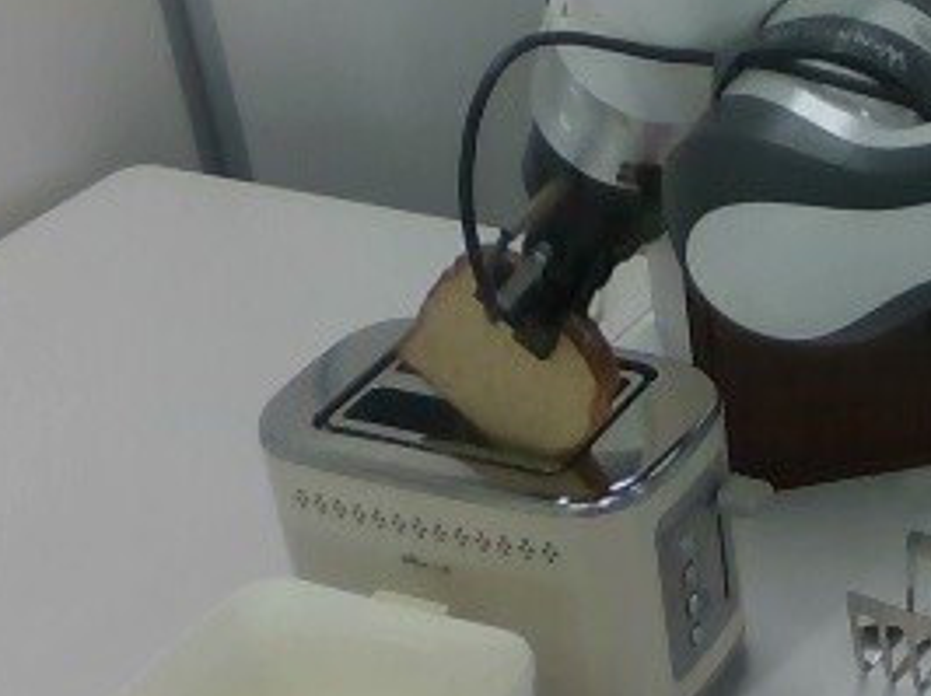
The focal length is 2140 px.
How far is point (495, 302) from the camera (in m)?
0.957
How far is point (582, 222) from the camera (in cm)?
92.7
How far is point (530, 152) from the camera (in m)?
0.932
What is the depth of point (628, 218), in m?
0.924
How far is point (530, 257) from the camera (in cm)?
95.7
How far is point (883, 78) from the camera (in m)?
0.761
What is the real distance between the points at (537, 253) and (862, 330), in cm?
22.7
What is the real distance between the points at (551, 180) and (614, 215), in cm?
3.1
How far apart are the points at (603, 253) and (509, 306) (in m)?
0.050
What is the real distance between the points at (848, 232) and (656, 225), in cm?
21.7
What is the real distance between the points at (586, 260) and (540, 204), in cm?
4.6
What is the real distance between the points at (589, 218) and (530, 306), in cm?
5.6
